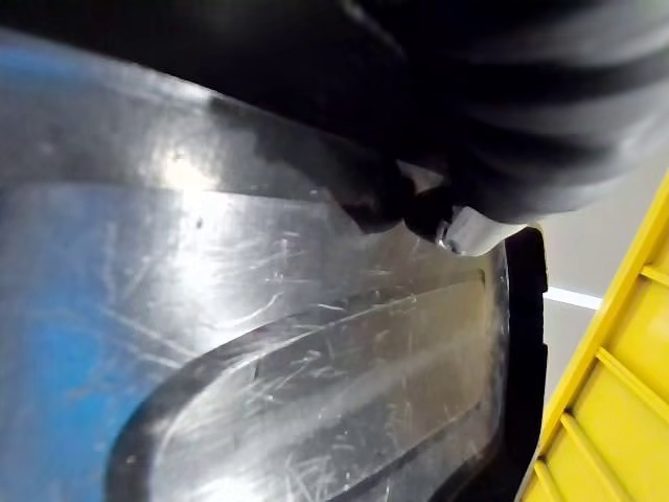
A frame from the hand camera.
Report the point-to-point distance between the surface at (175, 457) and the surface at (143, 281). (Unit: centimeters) 3.6 cm.
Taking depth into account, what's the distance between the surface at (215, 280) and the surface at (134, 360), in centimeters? 2.1 cm.
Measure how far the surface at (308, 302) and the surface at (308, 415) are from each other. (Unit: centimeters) 3.0 cm.
